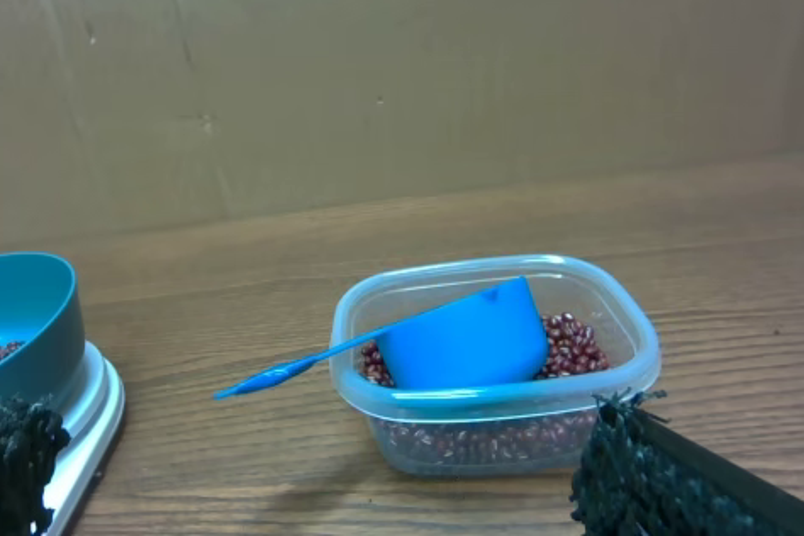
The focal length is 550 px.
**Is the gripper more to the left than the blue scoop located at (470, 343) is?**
yes

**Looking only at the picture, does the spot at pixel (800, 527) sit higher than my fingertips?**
No.

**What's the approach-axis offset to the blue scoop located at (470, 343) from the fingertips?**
About 5.7in.

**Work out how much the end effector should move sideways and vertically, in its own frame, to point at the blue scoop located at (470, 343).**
Right: 2.7in, then down: 3.4in.

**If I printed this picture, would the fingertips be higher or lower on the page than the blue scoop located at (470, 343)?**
Lower.

